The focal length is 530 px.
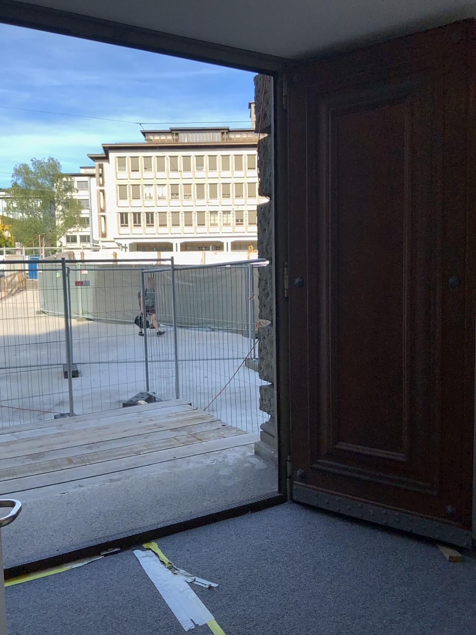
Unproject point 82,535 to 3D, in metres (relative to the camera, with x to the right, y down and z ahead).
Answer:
(-0.90, 1.31, 3.08)

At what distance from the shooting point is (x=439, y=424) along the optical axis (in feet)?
9.72

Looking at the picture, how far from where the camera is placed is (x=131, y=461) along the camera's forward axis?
14.5 ft

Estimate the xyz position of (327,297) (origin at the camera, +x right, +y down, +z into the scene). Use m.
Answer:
(0.57, -0.08, 3.32)

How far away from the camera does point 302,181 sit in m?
3.39

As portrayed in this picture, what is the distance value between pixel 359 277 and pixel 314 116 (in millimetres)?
1050

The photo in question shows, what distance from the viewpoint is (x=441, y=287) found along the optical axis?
2918 mm

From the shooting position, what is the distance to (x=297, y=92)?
3.38 meters

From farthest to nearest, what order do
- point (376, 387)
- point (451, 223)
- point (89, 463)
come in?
point (89, 463) > point (376, 387) > point (451, 223)

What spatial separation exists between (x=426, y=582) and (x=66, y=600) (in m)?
1.78

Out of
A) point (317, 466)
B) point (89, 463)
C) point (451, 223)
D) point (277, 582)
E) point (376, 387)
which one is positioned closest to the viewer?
point (277, 582)

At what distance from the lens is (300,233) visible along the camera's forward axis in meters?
3.42

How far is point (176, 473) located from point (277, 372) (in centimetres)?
122

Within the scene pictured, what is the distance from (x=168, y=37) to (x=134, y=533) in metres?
2.87

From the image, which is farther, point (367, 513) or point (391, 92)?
point (367, 513)

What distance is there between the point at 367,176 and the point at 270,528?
7.22 feet

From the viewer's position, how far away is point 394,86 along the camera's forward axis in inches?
117

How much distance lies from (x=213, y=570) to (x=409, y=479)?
4.05 ft

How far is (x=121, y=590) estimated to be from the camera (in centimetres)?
265

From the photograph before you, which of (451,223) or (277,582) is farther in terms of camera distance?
(451,223)

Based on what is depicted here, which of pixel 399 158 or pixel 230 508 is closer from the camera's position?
pixel 399 158

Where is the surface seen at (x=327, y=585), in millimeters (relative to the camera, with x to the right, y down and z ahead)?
(452, 1374, 2648)

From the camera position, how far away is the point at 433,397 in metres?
2.97
